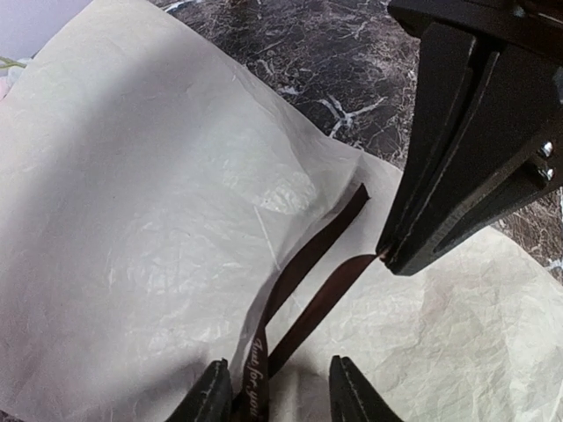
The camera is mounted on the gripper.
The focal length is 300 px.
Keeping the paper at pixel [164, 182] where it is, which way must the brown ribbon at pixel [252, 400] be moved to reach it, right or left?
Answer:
left
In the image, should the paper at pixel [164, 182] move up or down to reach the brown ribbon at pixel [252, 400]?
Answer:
down
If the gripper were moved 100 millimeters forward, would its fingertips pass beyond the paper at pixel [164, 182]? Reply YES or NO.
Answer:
YES
